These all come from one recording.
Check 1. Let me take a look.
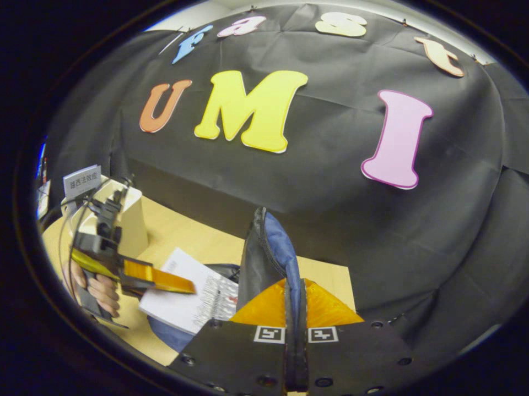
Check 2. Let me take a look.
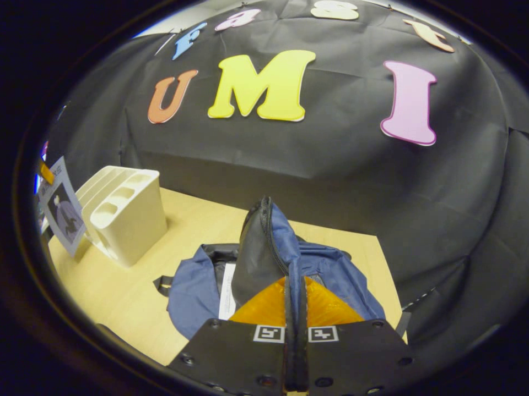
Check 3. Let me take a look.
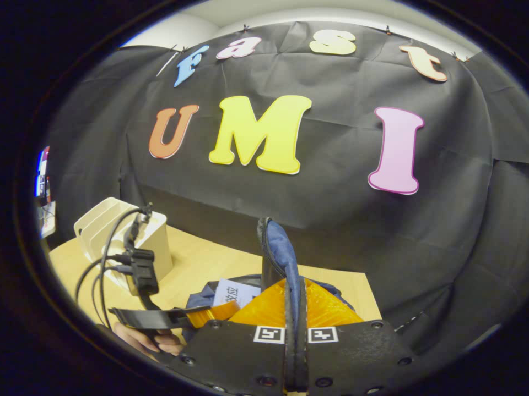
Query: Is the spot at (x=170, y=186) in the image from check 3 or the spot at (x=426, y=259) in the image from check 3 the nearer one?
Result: the spot at (x=426, y=259) in the image from check 3
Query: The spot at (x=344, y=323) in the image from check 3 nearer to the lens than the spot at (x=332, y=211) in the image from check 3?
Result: yep
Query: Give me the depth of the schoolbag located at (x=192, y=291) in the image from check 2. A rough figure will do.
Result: about 274 mm
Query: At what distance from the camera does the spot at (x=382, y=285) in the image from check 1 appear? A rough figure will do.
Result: about 462 mm
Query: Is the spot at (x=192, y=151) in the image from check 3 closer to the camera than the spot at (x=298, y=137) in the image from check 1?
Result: nope
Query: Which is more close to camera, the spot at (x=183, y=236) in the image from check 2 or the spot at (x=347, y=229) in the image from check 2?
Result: the spot at (x=183, y=236) in the image from check 2
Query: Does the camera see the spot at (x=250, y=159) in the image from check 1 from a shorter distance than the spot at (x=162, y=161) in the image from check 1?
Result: yep
